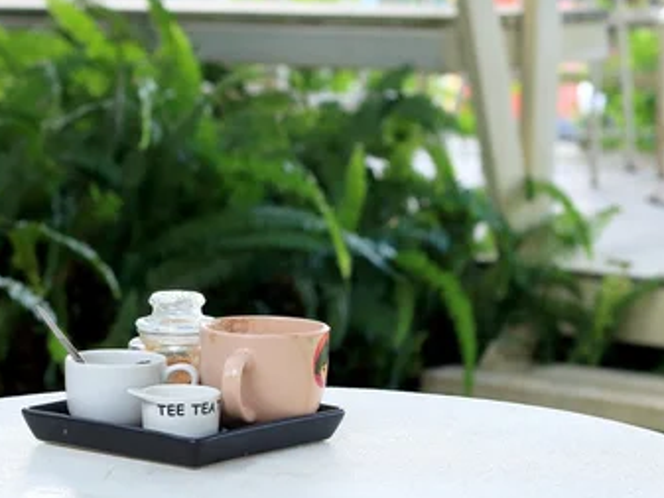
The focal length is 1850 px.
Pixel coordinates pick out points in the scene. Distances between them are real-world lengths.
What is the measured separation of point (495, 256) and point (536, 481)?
2.28 metres

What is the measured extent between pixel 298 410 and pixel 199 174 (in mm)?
1964

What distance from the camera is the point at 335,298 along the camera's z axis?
3.24 m

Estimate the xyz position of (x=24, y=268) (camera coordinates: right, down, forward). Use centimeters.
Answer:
(-50, 3, 306)

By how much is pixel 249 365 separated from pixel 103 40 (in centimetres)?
215

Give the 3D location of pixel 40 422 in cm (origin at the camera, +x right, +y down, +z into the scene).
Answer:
(-22, 13, 142)

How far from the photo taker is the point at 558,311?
3522 mm

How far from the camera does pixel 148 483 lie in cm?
131

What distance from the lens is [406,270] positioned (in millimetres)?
3340

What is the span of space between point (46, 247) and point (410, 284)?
2.13 feet

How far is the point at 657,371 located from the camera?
3.56m

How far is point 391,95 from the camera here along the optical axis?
3.65m

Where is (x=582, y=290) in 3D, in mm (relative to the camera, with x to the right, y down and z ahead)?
(485, 80, 3574)

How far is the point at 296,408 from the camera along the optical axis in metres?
1.43

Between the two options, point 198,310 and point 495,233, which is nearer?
point 198,310

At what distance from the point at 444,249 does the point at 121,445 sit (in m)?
2.10

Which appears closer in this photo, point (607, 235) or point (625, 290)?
point (625, 290)

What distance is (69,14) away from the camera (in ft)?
11.3

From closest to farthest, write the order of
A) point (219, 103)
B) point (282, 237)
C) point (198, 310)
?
1. point (198, 310)
2. point (282, 237)
3. point (219, 103)

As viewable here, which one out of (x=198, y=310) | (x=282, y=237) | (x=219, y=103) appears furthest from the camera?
(x=219, y=103)

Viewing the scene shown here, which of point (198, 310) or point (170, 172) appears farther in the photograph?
point (170, 172)

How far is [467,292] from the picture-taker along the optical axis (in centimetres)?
354

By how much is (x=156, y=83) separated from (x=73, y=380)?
2.02 m
